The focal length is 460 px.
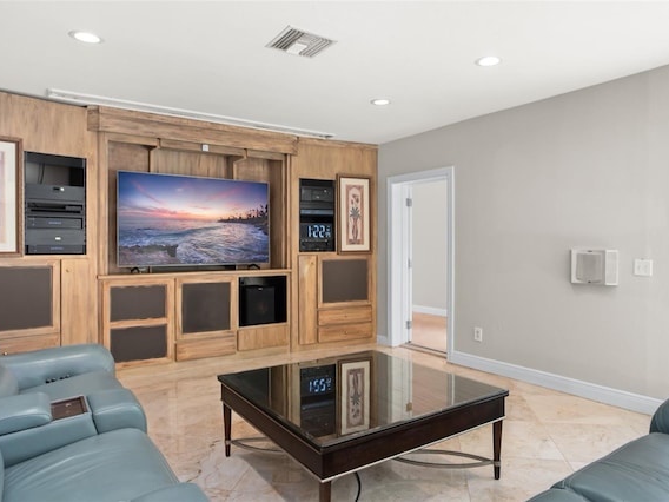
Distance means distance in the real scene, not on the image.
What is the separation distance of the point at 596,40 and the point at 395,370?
2.39 m

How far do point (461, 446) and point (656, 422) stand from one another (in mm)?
1160

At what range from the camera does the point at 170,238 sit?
469 cm

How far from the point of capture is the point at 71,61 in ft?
10.6

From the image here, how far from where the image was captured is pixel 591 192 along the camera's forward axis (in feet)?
12.0

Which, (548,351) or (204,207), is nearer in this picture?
(548,351)

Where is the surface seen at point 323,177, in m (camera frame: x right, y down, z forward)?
(-0.13, -0.88, 5.54)

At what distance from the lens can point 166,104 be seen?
4.19 m

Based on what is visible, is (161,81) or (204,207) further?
(204,207)

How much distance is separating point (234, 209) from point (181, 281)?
3.20 feet

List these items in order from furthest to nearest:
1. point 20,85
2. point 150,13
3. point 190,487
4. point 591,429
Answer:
point 20,85 → point 591,429 → point 150,13 → point 190,487

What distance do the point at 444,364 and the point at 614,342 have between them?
5.63 ft

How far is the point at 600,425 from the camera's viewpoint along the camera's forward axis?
313 cm

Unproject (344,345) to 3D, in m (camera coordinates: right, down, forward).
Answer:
(0.13, 1.16, 5.69)

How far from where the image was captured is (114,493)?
1476 millimetres

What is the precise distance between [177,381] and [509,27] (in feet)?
12.7

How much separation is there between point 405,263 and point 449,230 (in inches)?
41.3

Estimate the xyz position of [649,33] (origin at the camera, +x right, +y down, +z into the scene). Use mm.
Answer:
(1878, -1295, 2709)

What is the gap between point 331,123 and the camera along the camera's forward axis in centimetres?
483

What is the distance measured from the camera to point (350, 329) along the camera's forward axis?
572 centimetres

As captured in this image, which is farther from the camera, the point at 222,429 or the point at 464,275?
the point at 464,275

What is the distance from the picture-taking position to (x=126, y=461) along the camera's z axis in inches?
65.6

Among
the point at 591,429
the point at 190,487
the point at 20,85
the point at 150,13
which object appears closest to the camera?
the point at 190,487
